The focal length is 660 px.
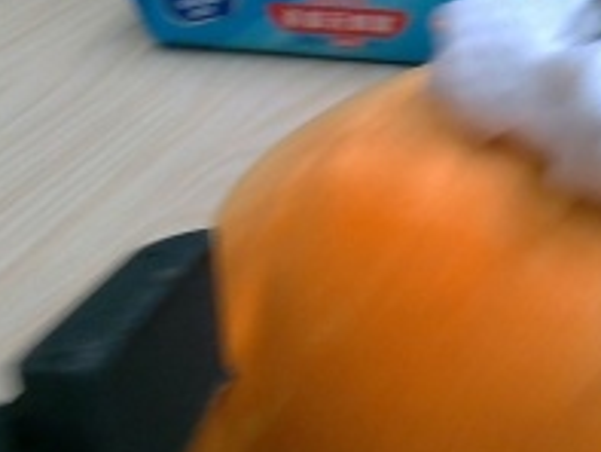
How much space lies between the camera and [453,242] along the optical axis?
9.3cm

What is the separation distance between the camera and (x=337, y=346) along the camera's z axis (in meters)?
0.097

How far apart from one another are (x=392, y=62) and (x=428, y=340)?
227mm

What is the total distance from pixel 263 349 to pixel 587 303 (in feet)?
0.154

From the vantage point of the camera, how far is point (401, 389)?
0.091 meters

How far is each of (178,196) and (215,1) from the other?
9.7 centimetres

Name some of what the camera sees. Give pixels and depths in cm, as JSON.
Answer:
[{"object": "red label strip", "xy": [340, 13], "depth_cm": 28.3}]

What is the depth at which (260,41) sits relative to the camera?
11.96 inches

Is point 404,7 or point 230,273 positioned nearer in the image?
point 230,273

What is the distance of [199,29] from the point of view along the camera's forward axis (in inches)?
12.11

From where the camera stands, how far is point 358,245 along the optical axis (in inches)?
3.88

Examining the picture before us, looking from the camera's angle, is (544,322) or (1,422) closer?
(1,422)

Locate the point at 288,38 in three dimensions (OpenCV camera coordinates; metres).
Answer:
(-0.004, -0.084, 0.299)

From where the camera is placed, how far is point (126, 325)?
0.070 meters

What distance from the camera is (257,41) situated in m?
0.304

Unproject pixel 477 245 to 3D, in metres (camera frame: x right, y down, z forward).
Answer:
(0.025, 0.003, 0.091)

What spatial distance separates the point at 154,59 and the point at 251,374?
25.1cm

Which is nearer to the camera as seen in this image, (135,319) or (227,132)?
(135,319)
